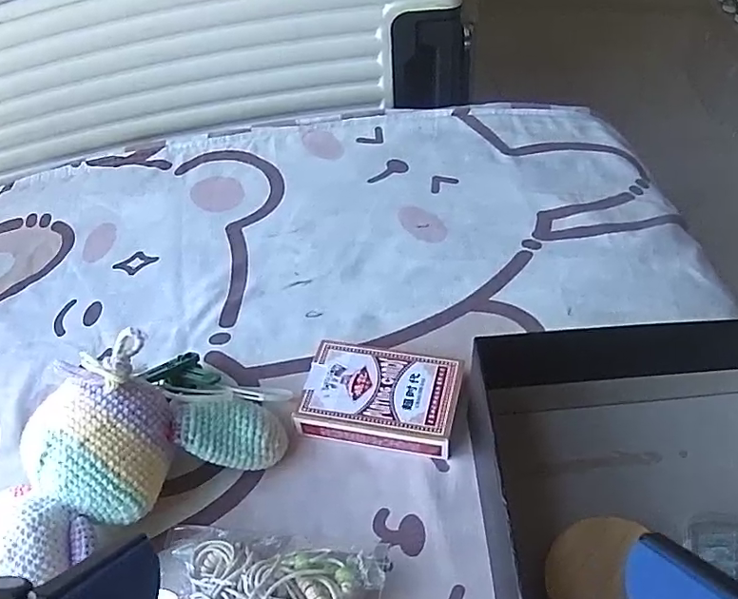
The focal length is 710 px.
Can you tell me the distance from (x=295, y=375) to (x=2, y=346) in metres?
0.23

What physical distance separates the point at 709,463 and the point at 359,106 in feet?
1.42

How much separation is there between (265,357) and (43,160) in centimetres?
34.9

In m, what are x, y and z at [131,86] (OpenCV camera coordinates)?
(-0.210, -0.192, 0.588)

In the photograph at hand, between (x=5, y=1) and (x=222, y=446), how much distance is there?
1.437 feet

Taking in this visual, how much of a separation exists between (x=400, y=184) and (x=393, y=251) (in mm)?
81

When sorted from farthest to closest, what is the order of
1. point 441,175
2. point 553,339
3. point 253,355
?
point 441,175
point 253,355
point 553,339

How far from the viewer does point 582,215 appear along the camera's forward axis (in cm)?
52.2

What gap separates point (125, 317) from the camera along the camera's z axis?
1.578 feet

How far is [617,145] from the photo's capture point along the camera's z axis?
1.945 ft

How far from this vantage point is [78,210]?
575 millimetres

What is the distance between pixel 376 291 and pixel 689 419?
8.61 inches

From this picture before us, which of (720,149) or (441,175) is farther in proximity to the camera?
(720,149)

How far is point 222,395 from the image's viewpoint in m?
0.39

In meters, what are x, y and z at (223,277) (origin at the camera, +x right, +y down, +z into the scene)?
(-0.104, -0.017, 0.501)

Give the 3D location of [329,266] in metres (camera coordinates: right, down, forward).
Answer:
(-0.028, -0.023, 0.500)

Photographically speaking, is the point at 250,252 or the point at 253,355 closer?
the point at 253,355

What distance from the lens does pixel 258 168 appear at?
1.924ft

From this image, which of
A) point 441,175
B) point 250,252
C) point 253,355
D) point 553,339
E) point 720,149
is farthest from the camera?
point 720,149

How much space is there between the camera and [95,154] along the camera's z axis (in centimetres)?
62.5

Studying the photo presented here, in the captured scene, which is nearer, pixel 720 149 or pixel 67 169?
pixel 67 169

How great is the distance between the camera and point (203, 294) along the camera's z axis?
0.49 meters

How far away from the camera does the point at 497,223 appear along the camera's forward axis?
1.708ft
